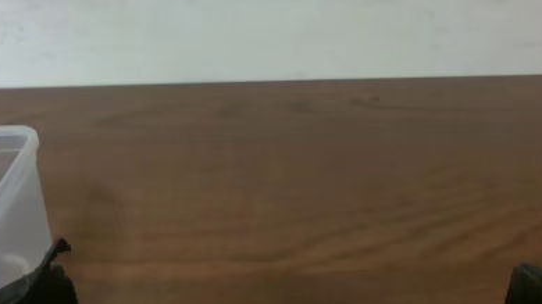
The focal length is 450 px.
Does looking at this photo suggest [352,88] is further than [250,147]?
Yes

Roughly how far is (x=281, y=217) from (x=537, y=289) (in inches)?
11.85

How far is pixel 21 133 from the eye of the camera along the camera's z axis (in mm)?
296

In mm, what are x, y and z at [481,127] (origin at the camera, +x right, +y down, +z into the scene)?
(247, -29, 518)

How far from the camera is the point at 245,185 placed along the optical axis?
1.372 feet

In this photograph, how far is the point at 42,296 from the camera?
0.278 ft

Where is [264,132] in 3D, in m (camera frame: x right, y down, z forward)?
(-0.007, -0.022, 0.502)

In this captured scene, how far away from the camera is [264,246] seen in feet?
1.157

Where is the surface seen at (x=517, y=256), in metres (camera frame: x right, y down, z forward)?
(0.190, 0.080, 0.342)

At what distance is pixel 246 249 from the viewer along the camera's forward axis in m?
0.350

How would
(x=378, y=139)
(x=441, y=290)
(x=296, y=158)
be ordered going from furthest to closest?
(x=378, y=139), (x=296, y=158), (x=441, y=290)

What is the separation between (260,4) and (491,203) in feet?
1.176

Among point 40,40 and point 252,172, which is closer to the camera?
point 252,172

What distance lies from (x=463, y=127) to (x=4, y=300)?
0.520 m

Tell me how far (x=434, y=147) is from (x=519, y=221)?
0.125 m

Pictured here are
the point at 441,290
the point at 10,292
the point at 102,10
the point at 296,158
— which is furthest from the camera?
the point at 102,10

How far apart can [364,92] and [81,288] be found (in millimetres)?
416

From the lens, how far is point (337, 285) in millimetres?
319

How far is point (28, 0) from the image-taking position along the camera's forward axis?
0.546 meters

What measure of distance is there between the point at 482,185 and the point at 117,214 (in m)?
0.331

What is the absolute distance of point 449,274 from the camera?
1.073 ft

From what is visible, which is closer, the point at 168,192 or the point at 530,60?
the point at 168,192

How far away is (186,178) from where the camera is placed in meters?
0.429
